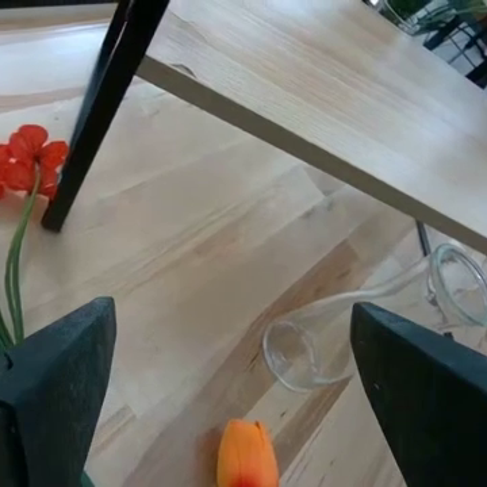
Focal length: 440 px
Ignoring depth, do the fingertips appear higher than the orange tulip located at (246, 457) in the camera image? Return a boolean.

True.

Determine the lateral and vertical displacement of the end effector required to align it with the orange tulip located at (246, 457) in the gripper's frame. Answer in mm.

Right 16 mm, down 143 mm.

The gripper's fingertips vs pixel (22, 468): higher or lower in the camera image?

Higher.

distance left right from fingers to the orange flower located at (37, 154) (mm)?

Left 114 mm.

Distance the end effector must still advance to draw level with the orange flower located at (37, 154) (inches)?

7.1 in.

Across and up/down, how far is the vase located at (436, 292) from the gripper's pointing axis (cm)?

Right 11.8 cm, down 4.9 cm.

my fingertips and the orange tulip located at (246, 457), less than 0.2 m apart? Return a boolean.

True

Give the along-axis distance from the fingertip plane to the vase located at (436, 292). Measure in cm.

11.9 cm.

